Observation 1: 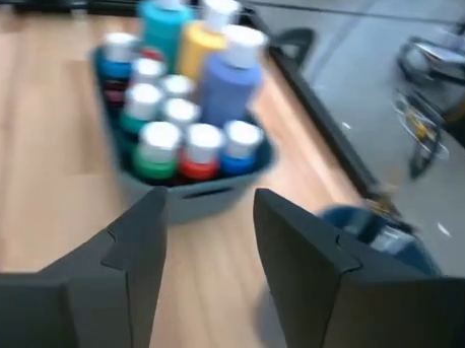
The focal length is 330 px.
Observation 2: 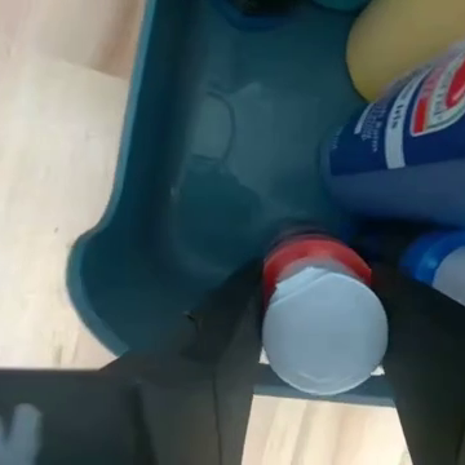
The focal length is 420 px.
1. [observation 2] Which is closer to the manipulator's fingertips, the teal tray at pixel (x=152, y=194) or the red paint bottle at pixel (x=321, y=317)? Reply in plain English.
Looking at the teal tray at pixel (x=152, y=194) and the red paint bottle at pixel (x=321, y=317), the one closer to the robot's fingers is the red paint bottle.
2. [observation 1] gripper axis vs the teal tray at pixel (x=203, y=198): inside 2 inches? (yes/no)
No.
